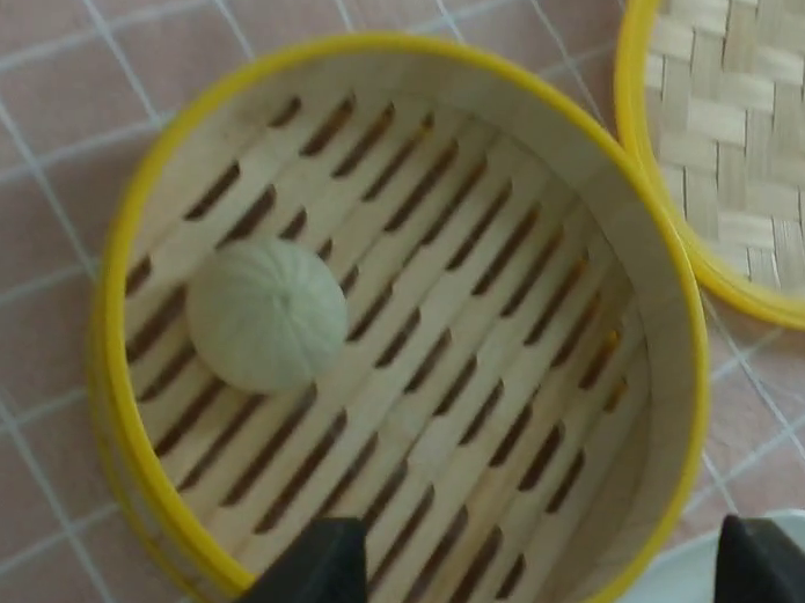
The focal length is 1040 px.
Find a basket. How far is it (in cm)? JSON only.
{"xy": [498, 424], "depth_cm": 39.8}
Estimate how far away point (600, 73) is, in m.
0.50
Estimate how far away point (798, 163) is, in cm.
52.2
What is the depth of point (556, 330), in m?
0.42
